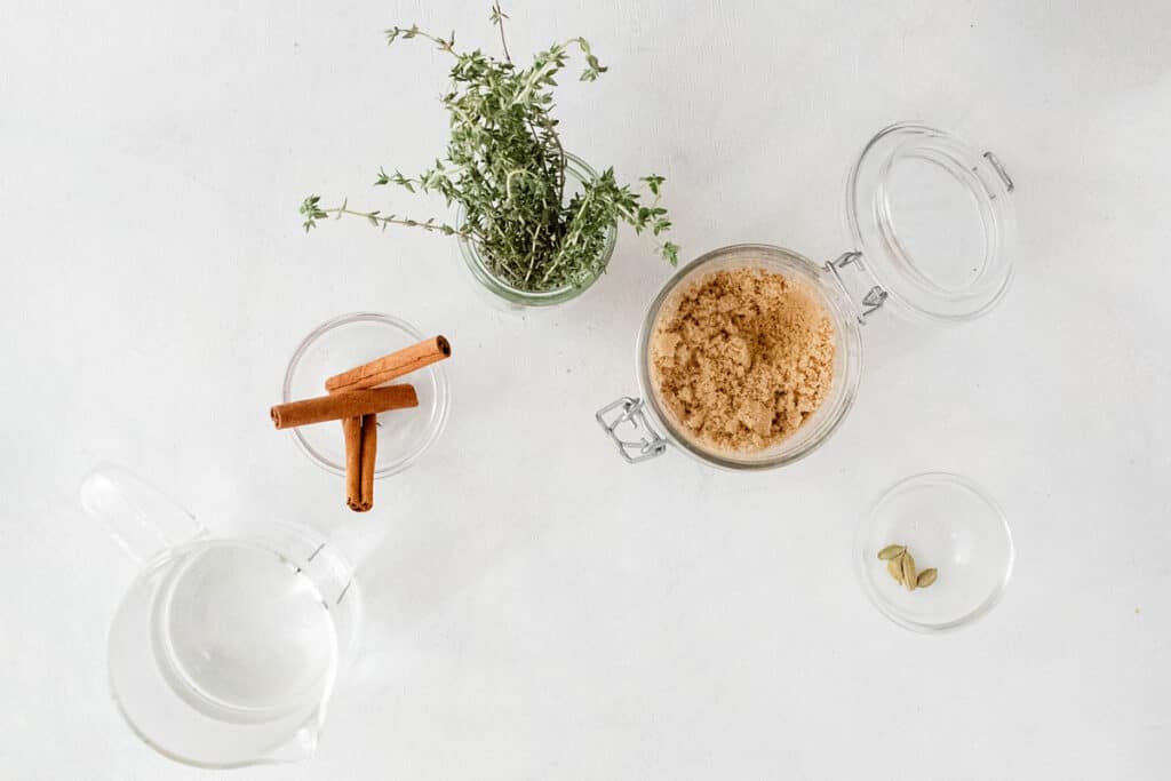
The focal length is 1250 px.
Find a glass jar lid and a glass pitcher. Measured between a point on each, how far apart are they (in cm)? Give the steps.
Glass jar lid: at (932, 222), depth ≈ 61.1 cm
Glass pitcher: at (223, 629), depth ≈ 58.9 cm
Difference across the image ≈ 39.4 cm
Depth difference = 61.1 − 58.9 = 2.2 cm
Distance = √(difference across the image² + depth difference²) = √(39.4² + 2.2²) = 39.5 cm
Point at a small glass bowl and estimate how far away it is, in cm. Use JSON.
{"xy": [353, 352], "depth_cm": 61.5}
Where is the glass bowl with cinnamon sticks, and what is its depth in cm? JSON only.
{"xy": [366, 393], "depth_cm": 58.4}
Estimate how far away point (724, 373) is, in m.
0.572
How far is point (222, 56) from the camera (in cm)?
61.9
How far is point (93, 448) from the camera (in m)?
0.619
